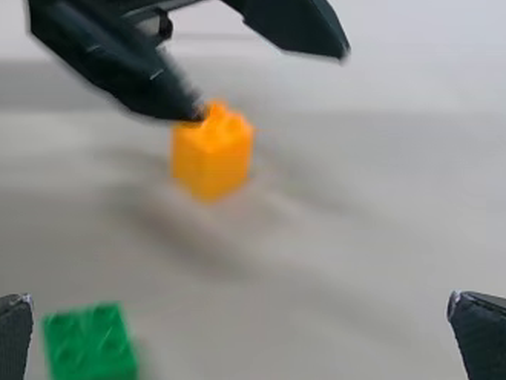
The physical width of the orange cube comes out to 4.0 centimeters.
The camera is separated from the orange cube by 28.8 centimeters.
